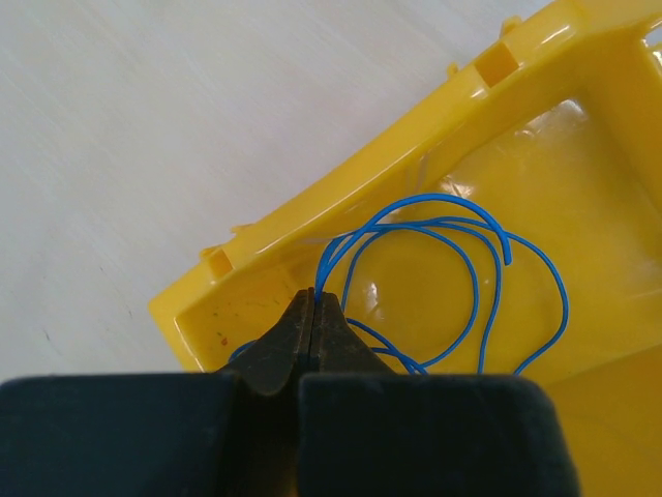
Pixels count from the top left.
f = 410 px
(1) Let me know the depth of pixel 637,53. Round it. Reply in plain English.
Solution: That's 4 in.
(2) Is pixel 509,347 or pixel 587,409 the nearer one? Reply in plain English.
Solution: Pixel 587,409 is the nearer one.
(3) For this image, is pixel 440,90 less than 2 in away from the camera?
Solution: no
(4) closer one? pixel 379,59 / pixel 138,173
Reply in plain English.
Solution: Pixel 379,59, I think.
(5) How long would a straight line from pixel 138,173 to pixel 509,347 be? Round it. Reply in plain English.
Solution: It comes to 8 in.
